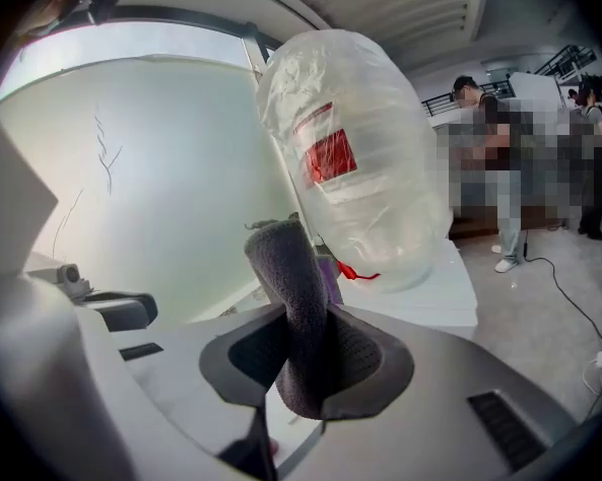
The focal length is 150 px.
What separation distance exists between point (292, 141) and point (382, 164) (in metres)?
0.16

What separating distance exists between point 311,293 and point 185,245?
0.57m

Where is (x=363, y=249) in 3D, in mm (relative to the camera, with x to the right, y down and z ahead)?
(101, 15, 235)

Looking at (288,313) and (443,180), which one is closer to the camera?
(288,313)

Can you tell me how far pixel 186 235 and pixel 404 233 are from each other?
62.7cm

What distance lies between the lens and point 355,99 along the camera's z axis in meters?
0.14

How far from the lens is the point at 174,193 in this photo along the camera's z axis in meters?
0.45

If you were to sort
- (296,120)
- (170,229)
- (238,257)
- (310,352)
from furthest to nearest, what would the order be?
(238,257)
(170,229)
(296,120)
(310,352)

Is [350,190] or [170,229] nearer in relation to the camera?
[350,190]

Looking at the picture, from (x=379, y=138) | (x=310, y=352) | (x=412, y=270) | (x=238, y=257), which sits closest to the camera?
(x=310, y=352)

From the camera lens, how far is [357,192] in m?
0.19

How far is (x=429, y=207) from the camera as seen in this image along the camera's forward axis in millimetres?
166

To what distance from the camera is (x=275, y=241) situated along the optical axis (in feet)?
0.31

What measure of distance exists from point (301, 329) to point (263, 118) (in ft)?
1.25

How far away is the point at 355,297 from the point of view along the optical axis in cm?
28.4

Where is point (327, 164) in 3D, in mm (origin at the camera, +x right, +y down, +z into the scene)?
(37, -106, 199)

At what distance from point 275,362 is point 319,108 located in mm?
273

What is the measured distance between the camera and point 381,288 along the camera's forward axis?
0.877 ft

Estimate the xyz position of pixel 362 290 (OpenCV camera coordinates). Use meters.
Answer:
(0.123, 0.103, 0.290)

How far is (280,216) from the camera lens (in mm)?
801

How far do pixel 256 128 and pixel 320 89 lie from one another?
74.2cm

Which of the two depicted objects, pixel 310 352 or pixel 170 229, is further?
pixel 170 229

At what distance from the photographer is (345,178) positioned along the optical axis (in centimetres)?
19.2
